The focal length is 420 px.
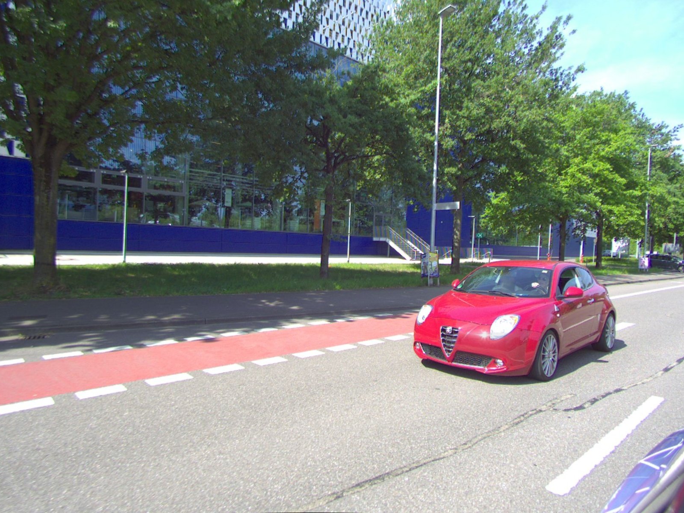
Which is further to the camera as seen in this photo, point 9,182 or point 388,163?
point 9,182

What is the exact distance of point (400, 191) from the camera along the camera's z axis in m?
17.7

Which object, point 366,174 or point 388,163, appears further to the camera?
point 366,174

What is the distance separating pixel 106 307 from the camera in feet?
30.2

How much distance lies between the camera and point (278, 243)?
32874 mm

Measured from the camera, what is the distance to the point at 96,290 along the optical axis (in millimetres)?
11230

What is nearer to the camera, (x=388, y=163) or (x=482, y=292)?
(x=482, y=292)

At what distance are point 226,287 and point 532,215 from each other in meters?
29.1

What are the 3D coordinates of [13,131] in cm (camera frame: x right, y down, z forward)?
(-756, -276, 923)

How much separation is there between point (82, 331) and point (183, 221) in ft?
70.0

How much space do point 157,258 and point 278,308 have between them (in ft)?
49.2

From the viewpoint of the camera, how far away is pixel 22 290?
10.3 metres

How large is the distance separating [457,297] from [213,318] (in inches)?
203

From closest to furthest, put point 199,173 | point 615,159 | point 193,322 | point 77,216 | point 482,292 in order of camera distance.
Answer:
1. point 482,292
2. point 193,322
3. point 77,216
4. point 615,159
5. point 199,173

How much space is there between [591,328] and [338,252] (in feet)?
103

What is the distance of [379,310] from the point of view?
11.2 meters

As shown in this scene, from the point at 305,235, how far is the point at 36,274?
81.1 ft

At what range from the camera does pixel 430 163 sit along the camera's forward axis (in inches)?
796

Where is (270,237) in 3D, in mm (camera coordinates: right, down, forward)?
(-5522, -1391, 32353)

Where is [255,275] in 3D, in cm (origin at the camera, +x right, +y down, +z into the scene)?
(-347, 73, 1675)

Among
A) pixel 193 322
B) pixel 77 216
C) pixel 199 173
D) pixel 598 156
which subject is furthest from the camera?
pixel 199 173

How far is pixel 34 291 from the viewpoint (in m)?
10.3

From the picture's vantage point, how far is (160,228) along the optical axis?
2652 centimetres
